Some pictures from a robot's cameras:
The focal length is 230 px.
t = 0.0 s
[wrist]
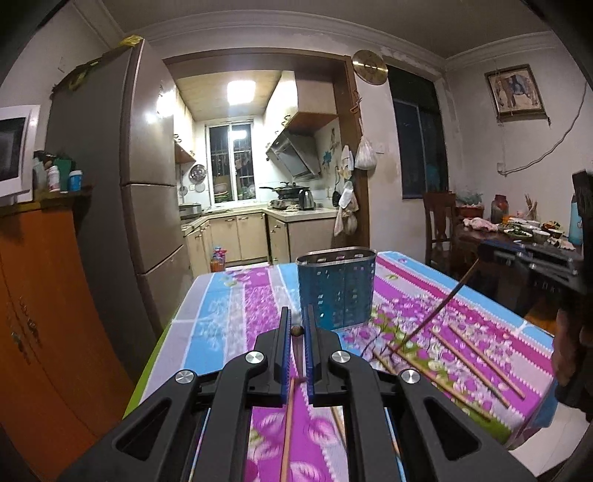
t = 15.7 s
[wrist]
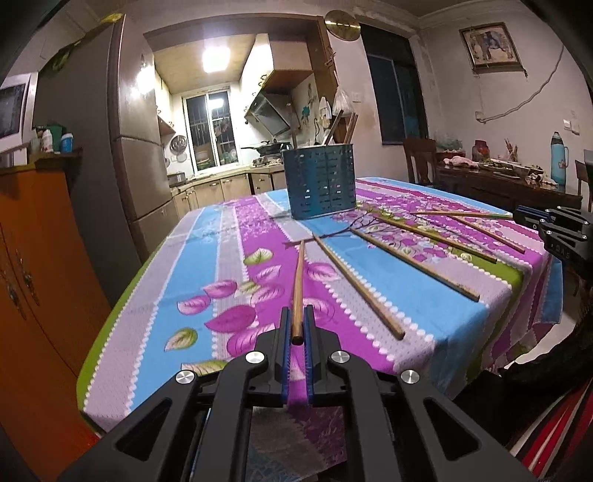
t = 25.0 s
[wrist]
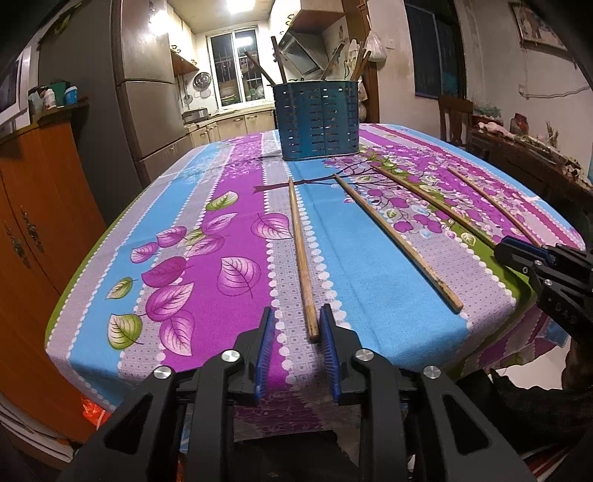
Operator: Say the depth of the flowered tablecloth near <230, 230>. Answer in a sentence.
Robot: From where the picture was taken, the flowered tablecloth near <230, 230> is about 0.222 m away.
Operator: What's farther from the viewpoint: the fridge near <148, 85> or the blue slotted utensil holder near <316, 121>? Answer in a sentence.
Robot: Given the fridge near <148, 85> and the blue slotted utensil holder near <316, 121>, the farther one from the lens is the fridge.
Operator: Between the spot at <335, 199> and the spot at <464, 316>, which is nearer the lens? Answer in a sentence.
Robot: Between the spot at <464, 316> and the spot at <335, 199>, the one that comes first in depth is the spot at <464, 316>.
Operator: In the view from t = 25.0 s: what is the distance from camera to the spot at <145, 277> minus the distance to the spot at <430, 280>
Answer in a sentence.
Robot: Compared with the spot at <430, 280>, the spot at <145, 277> is farther from the lens by 0.039 m.
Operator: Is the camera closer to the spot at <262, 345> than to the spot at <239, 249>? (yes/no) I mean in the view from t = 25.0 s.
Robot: Yes.
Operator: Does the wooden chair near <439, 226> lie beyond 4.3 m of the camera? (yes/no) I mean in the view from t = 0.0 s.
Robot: No.
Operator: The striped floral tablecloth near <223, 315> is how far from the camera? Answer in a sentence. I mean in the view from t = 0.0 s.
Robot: The striped floral tablecloth near <223, 315> sits 0.504 m from the camera.
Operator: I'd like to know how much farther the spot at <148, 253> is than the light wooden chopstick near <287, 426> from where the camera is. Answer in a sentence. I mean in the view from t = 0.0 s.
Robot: The spot at <148, 253> sits deeper in the scene than the light wooden chopstick near <287, 426>, by 0.557 m.
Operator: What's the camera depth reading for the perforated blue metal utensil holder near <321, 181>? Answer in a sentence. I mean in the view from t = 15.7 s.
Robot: The scene depth at the perforated blue metal utensil holder near <321, 181> is 0.431 m.
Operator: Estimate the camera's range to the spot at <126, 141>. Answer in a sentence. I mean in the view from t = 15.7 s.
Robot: Along the camera's viewing axis, the spot at <126, 141> is 0.650 m out.
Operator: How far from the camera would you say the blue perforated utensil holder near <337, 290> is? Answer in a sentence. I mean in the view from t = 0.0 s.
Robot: In camera coordinates, the blue perforated utensil holder near <337, 290> has a depth of 0.397 m.
